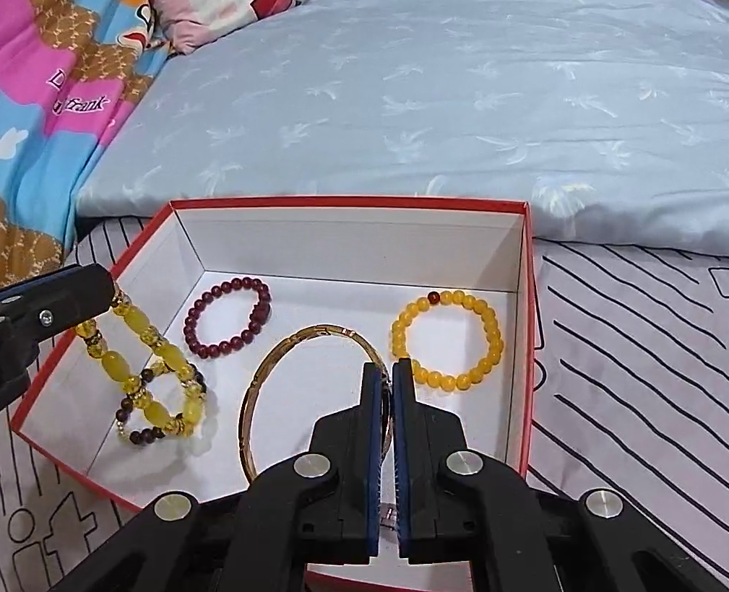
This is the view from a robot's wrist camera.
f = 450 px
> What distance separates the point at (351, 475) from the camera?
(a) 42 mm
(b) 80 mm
(b)
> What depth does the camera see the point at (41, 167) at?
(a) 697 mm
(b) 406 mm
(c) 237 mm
(b)
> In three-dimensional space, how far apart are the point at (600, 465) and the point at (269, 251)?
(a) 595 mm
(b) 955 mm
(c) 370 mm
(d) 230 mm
(d)
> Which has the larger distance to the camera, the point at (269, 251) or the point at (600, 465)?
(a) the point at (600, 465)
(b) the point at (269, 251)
(b)
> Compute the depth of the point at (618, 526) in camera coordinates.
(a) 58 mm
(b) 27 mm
(a)
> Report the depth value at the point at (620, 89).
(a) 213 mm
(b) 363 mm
(b)
